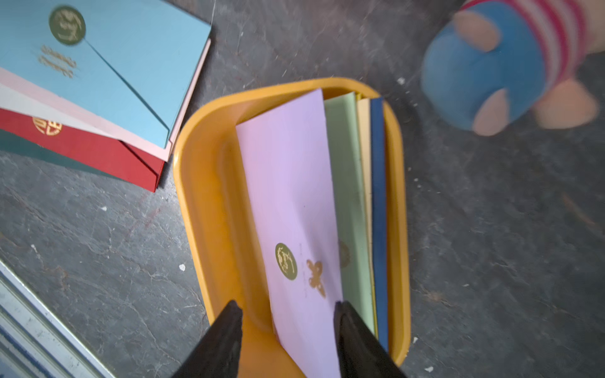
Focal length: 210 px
Operator question: is the green envelope at pixel (x=341, y=106) to the gripper's left in this view? Answer: no
Where's the storage box at pixel (x=217, y=121) relative to you, gripper frame, all three ways (m)? Answer: left 0.057 meters; up 0.059 meters; forward 0.102 meters
In gripper-forward terms, how far away is the green envelope at pixel (x=341, y=106) from the tips (m)? Answer: 0.085 meters
Find how much the green envelope at pixel (x=341, y=106) is above or below the end effector axis, per the wrist camera. Give it in m. Answer: up 0.071 meters
